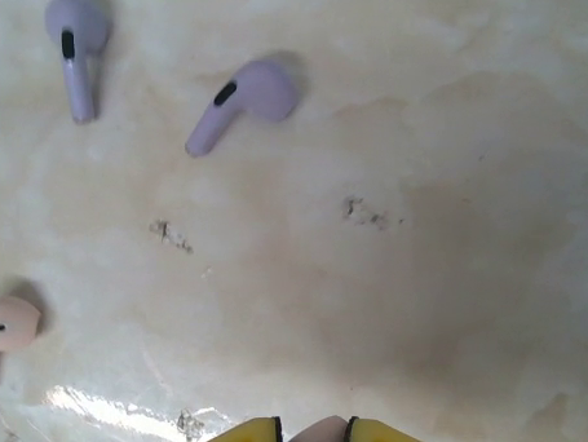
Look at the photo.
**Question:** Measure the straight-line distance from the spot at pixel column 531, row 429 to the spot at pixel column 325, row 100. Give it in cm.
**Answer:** 10.3 centimetres

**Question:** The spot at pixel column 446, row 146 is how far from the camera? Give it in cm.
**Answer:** 13.3 centimetres

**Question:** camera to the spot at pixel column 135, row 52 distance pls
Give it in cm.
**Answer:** 14.6 centimetres

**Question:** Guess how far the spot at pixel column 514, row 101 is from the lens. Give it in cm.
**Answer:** 13.0 centimetres

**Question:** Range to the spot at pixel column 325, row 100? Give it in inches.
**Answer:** 5.4 inches

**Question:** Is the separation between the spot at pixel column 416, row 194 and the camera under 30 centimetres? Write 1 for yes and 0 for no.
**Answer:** 1

